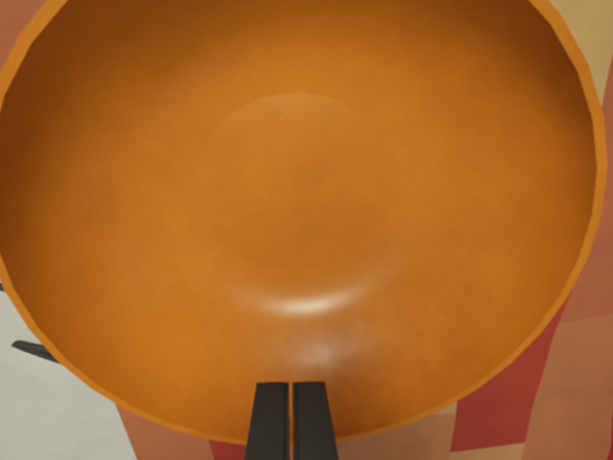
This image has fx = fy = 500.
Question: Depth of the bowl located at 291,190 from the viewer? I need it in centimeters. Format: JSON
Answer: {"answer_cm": 19.1}

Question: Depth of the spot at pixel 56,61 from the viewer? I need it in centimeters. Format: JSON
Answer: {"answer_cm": 13.2}

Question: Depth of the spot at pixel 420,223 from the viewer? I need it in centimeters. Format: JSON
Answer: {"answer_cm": 20.0}

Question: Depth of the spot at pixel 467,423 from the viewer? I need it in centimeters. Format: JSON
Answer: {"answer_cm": 27.4}

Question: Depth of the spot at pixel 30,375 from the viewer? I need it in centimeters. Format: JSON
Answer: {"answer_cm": 23.5}

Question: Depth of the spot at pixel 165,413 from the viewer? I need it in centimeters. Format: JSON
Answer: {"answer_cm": 18.8}

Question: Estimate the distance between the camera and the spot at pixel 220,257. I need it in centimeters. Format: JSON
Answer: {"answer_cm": 20.3}

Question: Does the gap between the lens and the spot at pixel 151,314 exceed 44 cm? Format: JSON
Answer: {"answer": false}

